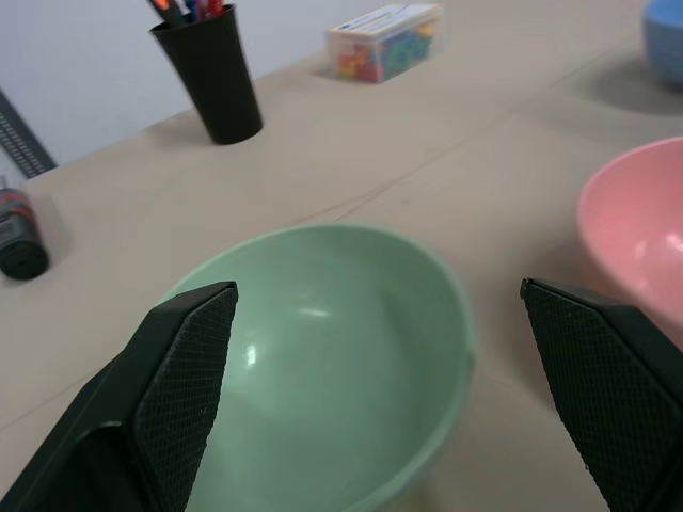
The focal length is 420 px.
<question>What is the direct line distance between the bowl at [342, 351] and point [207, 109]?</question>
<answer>Just about 0.341 m.</answer>
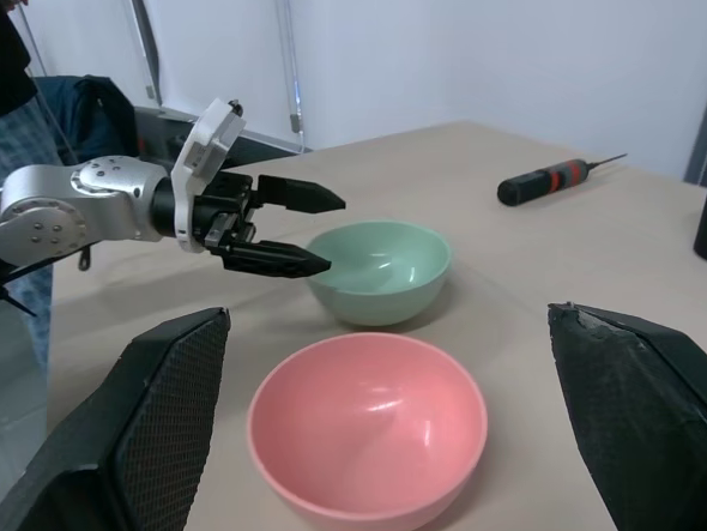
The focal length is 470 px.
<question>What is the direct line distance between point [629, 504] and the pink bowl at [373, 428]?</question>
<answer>Just about 0.242 m.</answer>
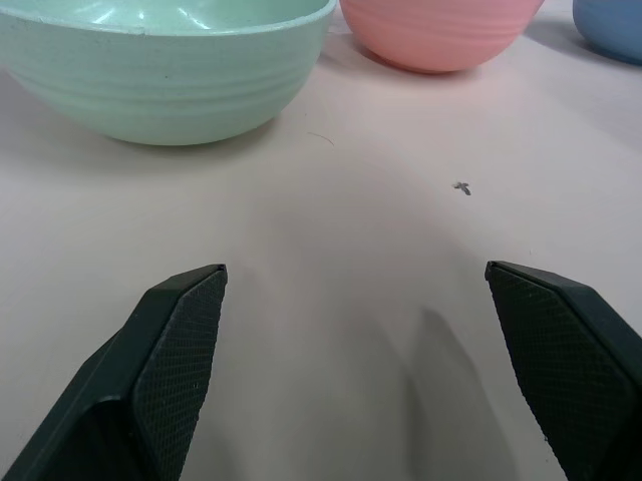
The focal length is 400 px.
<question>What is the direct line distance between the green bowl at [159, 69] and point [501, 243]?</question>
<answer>Just about 0.126 m.</answer>
